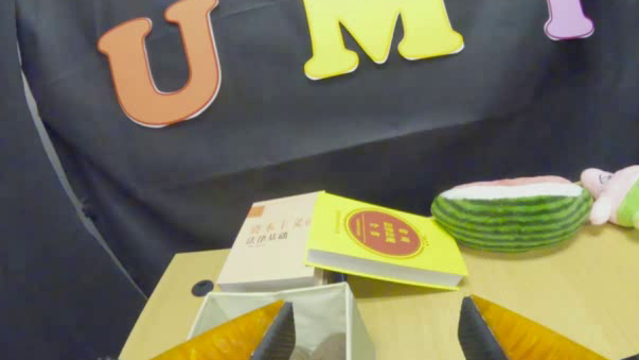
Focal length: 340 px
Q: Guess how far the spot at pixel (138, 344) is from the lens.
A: About 0.519 m.
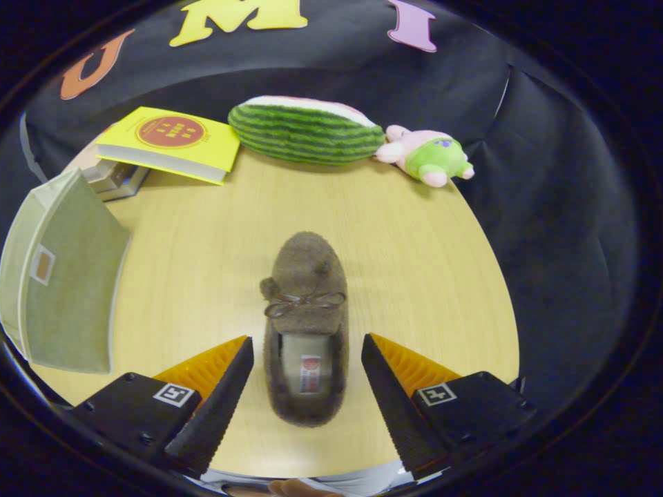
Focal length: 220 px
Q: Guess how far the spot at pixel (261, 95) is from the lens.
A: About 0.433 m.
